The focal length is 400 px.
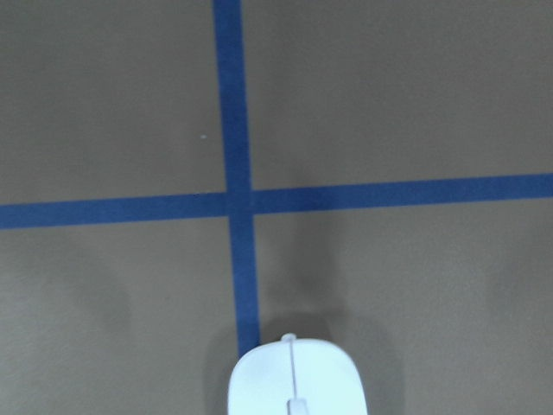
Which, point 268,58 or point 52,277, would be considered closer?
point 268,58

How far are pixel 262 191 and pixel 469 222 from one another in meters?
0.086

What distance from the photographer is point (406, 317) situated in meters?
0.174

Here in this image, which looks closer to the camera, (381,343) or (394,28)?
(394,28)

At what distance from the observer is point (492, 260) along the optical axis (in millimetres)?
168

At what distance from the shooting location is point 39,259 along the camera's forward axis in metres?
0.166

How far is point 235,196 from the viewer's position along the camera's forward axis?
160mm

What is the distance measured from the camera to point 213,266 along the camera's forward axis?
16.7 centimetres

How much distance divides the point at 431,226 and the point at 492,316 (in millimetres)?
51

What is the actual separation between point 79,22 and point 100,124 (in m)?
0.036

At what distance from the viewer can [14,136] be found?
0.153 meters

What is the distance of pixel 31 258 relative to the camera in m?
0.165

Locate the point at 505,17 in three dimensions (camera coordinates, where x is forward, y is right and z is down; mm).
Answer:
(146, 84, -70)

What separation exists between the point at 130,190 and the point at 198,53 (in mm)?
59

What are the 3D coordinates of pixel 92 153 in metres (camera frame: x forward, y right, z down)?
(0.155, -0.071, -0.022)

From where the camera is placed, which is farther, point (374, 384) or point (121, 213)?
point (374, 384)

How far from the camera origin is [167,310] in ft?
0.564

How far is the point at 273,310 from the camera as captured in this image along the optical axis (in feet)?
0.567

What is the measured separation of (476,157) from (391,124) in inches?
1.45

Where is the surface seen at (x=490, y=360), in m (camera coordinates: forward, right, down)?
(0.180, 0.096, 0.068)

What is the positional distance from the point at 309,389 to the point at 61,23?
0.549 ft
